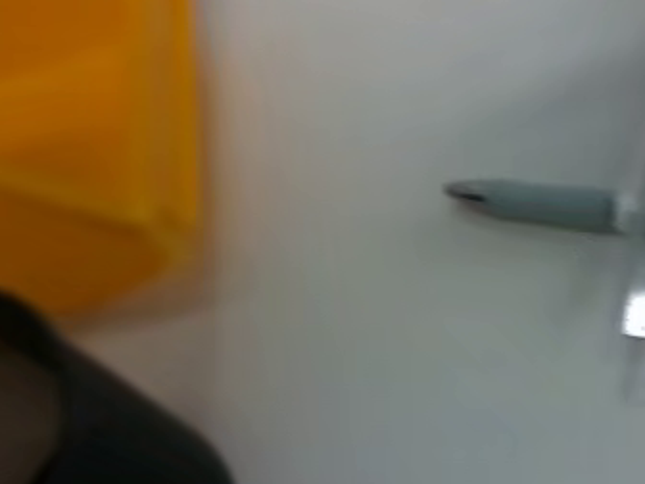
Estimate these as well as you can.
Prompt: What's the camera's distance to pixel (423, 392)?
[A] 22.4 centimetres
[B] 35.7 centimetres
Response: B

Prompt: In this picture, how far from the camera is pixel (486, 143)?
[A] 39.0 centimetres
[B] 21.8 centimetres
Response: A

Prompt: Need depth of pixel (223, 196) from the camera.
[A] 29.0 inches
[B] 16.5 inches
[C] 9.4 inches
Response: B

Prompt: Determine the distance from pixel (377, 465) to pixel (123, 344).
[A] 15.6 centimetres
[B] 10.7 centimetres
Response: B

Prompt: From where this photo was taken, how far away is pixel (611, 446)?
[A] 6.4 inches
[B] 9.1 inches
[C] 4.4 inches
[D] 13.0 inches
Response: D

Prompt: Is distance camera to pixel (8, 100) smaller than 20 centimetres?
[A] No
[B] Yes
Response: A

